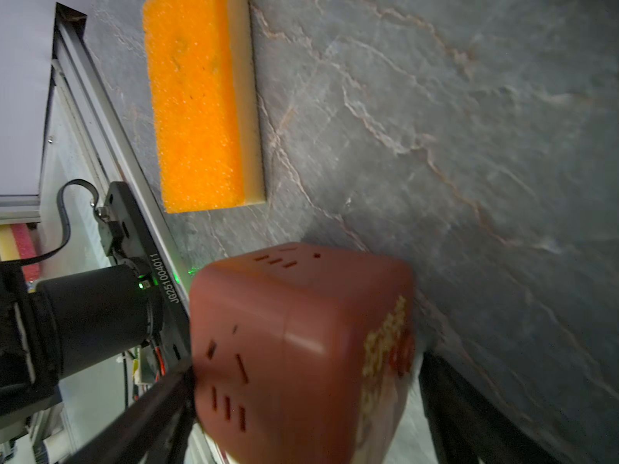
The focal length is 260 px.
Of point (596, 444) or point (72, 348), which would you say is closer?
point (596, 444)

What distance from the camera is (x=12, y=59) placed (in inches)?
11.40

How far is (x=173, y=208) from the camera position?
0.485 feet

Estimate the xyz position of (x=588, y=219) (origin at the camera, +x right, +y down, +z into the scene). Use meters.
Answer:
(0.071, -0.003, 0.066)

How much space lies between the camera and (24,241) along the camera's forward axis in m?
0.426

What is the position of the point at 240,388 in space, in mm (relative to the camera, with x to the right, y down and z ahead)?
(-19, 40, 72)

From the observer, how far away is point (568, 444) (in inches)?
2.94

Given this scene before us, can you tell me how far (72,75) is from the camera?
0.892ft

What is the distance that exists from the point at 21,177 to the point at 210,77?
49.3 centimetres

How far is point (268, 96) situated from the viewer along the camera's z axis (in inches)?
4.74

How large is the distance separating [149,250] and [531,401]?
22.8cm

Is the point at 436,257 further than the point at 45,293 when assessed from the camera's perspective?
No

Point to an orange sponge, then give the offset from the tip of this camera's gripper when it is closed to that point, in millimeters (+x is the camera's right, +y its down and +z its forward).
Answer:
(197, 104), offset (-54, -107, 28)

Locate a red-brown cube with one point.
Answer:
[298, 341]

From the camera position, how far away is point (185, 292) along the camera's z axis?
19.0cm

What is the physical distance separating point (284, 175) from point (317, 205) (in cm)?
2.2

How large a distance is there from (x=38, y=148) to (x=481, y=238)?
0.556 m

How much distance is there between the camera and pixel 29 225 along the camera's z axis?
435 mm

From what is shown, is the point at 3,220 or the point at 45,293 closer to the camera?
the point at 45,293
